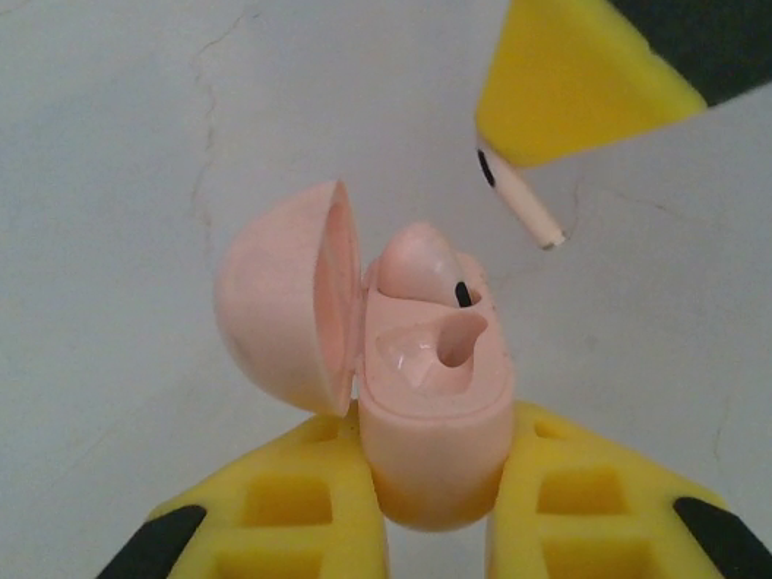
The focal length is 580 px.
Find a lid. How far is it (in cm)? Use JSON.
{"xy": [288, 282], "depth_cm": 6.8}
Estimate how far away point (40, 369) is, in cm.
19.3
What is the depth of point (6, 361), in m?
0.20
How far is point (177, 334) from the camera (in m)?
0.20
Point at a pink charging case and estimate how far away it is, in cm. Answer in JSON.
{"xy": [307, 326], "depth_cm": 6.5}
